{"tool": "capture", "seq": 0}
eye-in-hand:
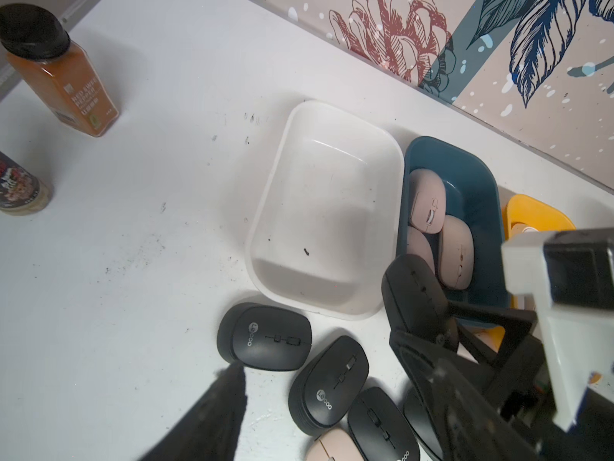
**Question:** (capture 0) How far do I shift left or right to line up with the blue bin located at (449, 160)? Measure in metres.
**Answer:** Right: 0.180 metres

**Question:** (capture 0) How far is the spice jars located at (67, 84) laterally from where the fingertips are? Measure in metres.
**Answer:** Left: 0.247 metres

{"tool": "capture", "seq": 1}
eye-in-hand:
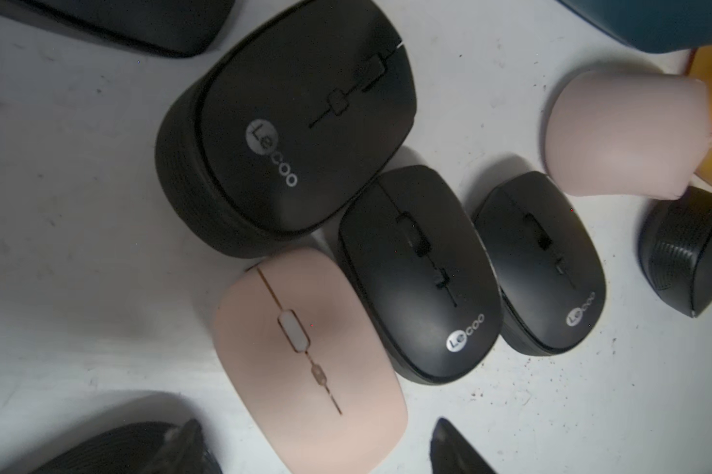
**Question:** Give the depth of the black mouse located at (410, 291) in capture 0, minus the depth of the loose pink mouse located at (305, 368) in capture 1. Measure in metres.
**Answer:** 0.090 metres

